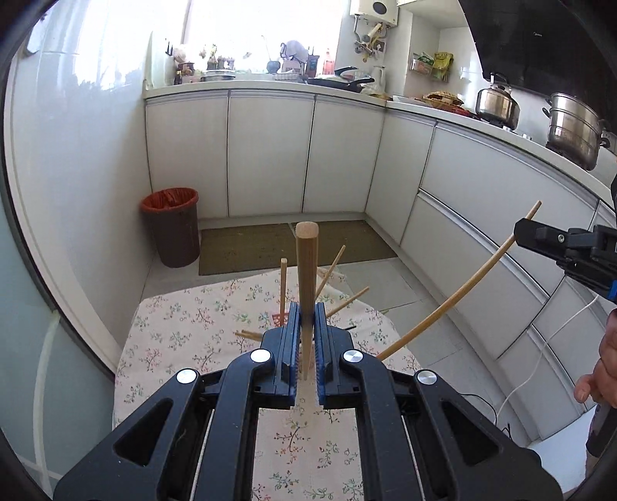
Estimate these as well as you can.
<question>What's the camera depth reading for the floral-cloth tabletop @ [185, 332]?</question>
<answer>43.8 cm</answer>
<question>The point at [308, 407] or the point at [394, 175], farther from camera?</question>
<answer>the point at [394, 175]</answer>
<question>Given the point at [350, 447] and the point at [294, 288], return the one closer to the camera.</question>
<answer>the point at [350, 447]</answer>
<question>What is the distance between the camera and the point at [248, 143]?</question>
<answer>101.2 cm</answer>
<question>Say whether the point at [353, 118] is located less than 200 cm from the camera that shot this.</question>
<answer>yes</answer>
